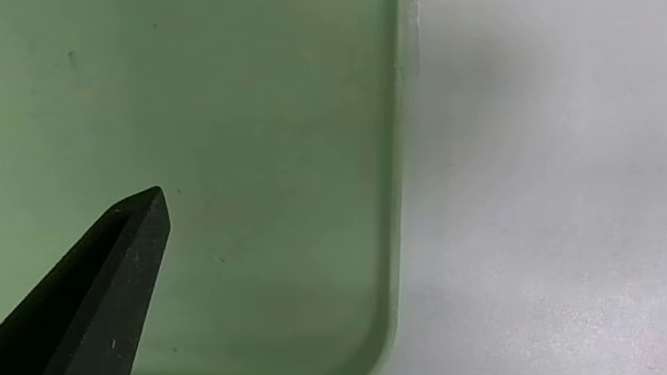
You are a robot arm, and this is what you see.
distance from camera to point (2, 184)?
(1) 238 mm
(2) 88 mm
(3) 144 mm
1

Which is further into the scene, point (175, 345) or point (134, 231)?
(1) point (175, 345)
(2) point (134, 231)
1

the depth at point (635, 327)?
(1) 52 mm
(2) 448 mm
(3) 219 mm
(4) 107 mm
3

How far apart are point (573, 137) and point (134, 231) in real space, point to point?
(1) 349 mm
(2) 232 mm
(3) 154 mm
3

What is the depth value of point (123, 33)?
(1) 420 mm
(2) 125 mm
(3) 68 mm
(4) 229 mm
4

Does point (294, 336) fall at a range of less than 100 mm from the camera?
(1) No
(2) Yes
1

